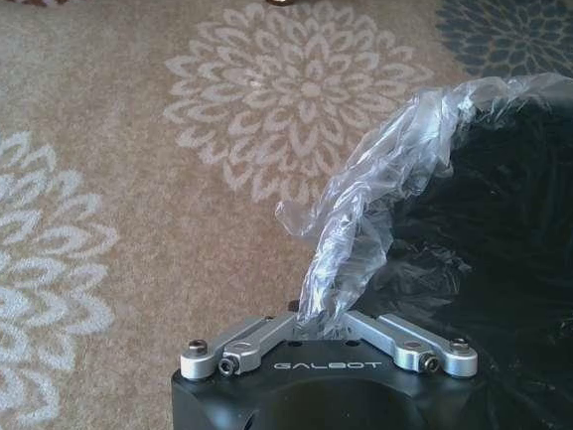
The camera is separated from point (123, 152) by 53.3 centimeters.
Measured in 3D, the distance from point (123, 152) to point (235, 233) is 19.3 centimeters.
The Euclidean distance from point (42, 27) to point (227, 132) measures 34.2 centimeters.
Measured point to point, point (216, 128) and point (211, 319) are 27.3 centimeters apart.
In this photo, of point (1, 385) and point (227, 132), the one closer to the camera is point (1, 385).
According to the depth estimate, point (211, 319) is 45.4 centimeters from the camera.
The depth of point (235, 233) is 50.3 centimeters.
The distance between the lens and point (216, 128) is 57.0 centimeters.
